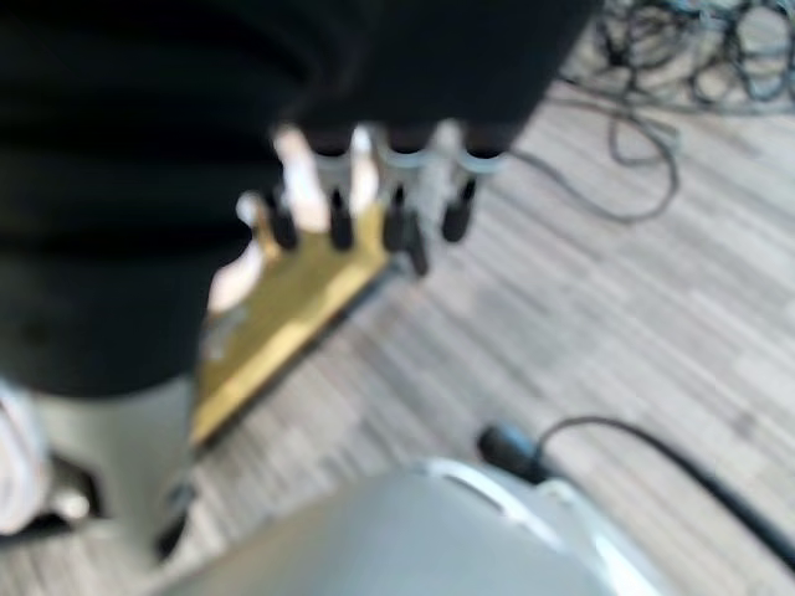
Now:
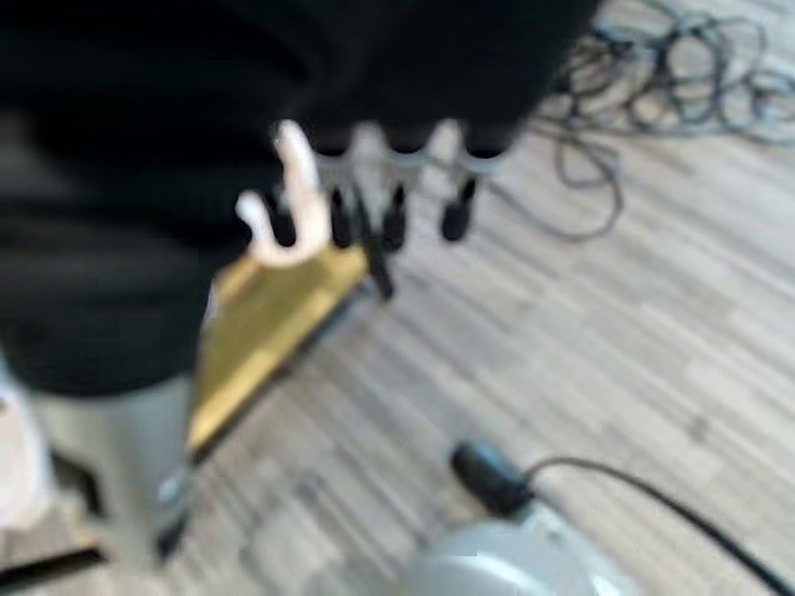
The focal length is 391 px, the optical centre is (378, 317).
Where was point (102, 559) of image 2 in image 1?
hidden
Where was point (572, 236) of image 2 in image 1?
[621, 217]
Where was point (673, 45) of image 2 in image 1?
[744, 16]
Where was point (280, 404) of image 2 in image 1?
[309, 376]
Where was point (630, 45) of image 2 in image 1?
[697, 15]
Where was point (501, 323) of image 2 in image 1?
[537, 306]
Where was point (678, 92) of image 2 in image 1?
[747, 67]
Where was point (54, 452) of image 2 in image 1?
on the gripper
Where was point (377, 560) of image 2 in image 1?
hidden
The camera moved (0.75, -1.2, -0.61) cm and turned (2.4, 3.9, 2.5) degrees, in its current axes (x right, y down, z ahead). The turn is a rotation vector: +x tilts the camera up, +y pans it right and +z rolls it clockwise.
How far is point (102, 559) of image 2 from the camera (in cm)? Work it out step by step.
Match in image 1: hidden, so can't triangulate
Estimated depth ~ 52.3 cm
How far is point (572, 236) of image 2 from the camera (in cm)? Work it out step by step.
Match in image 1: (621, 217)
Lens distortion: small
Without the rotation = (621, 217) rotated by (-2.4, -3.9, -2.5) degrees = (579, 228)
Disparity in y = 228 - 236 = -8 px, too small to triangulate
Estimated depth ~ 68.2 cm
